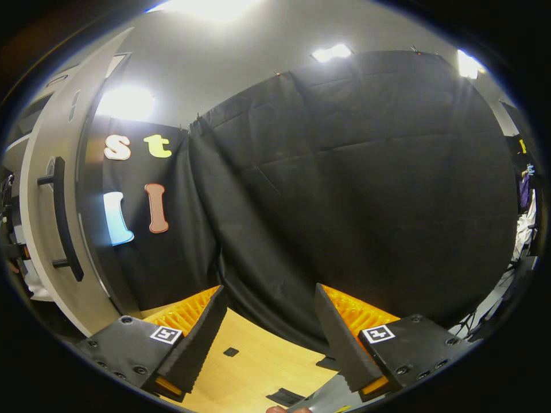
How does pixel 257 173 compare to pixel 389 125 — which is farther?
pixel 257 173

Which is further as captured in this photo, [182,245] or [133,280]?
[182,245]

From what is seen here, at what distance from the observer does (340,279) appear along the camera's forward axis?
726 millimetres

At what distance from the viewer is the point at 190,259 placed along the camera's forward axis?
3.489 feet

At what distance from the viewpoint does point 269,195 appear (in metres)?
0.919

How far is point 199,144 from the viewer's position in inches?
49.14

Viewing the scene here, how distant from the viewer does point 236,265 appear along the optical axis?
3.529 ft

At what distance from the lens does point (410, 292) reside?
0.526 meters

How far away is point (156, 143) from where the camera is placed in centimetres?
106.1

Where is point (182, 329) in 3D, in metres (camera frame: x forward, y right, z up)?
(0.072, -0.052, -0.080)

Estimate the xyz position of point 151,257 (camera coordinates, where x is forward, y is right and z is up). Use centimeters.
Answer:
(78.8, -66.3, -30.6)

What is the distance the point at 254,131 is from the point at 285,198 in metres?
0.457

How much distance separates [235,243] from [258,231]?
18.5cm

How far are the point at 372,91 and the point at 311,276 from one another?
99.9cm

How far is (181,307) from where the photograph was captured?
97 millimetres

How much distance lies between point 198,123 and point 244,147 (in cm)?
69.6

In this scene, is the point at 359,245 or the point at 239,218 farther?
the point at 239,218

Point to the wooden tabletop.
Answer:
(257,372)
